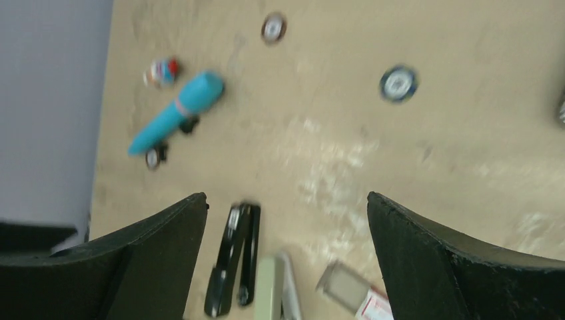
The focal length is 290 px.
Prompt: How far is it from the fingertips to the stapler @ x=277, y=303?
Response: 27.7 cm

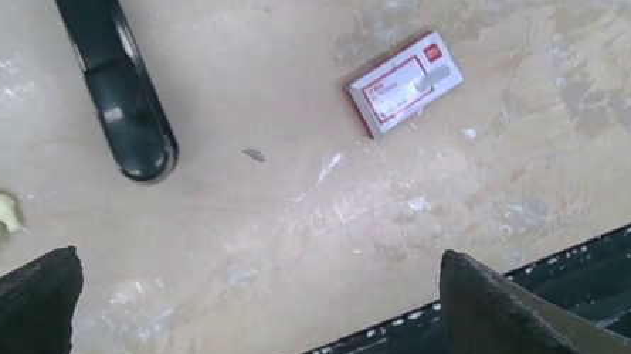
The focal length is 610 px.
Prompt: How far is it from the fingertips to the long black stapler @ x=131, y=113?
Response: 18.0 cm

